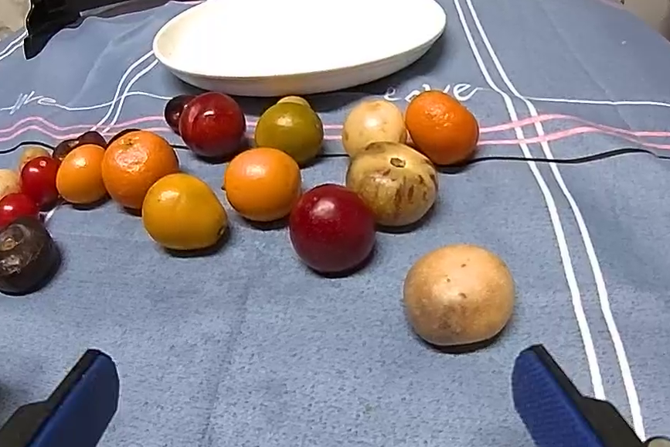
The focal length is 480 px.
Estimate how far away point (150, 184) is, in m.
0.25
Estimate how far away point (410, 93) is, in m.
0.32
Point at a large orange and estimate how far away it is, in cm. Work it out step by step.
Location: (440, 124)
Opposite edges: (409, 102), (472, 153)
Size in the image = √((472 − 409)² + (153 − 102)²) = 81 px
Real size ≈ 4.5 cm
Distance = focal length × real size ÷ size in the image = 480 × 4.5 ÷ 81 = 26.7 cm
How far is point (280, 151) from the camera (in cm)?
24.0
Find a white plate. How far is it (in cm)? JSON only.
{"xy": [294, 38], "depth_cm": 42.3}
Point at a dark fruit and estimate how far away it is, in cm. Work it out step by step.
Location: (329, 223)
Opposite edges: (332, 184), (332, 273)
Size in the image = 273 − 184 = 89 px
Real size ≈ 3.9 cm
Distance = focal length × real size ÷ size in the image = 480 × 3.9 ÷ 89 = 21.0 cm
